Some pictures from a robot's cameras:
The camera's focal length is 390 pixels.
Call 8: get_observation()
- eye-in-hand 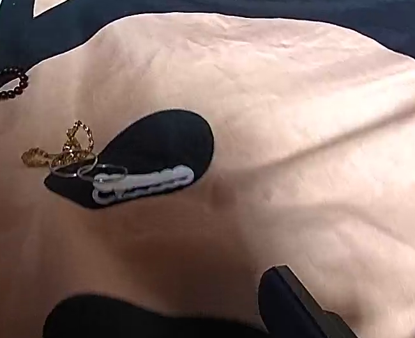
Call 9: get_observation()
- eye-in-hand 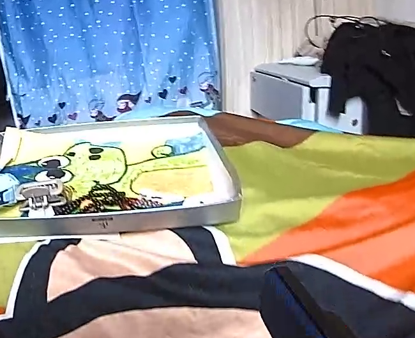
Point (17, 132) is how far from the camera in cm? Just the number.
58.5
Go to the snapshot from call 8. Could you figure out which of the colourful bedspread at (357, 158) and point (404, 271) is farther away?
colourful bedspread at (357, 158)
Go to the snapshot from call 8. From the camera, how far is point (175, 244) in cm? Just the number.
17.7
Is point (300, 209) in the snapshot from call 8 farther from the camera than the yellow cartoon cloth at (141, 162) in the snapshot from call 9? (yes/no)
no
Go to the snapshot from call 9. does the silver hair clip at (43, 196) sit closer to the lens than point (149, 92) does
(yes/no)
yes
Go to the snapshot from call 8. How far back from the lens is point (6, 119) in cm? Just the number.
24.5
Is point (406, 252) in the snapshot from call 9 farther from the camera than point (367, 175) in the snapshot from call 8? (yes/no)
yes
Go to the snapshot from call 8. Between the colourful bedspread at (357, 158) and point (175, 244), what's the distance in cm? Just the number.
9.5
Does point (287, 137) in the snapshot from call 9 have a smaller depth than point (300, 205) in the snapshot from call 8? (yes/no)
no
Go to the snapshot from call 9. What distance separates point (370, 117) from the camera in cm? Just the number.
93.2
